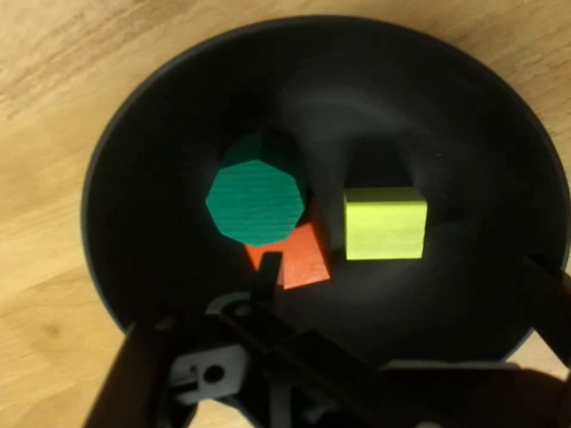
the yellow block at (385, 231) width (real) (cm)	3.5
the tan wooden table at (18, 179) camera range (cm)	21.5
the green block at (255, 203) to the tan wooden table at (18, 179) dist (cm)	13.1
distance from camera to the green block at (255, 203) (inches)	6.8
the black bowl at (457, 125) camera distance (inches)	7.0
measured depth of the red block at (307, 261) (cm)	19.8
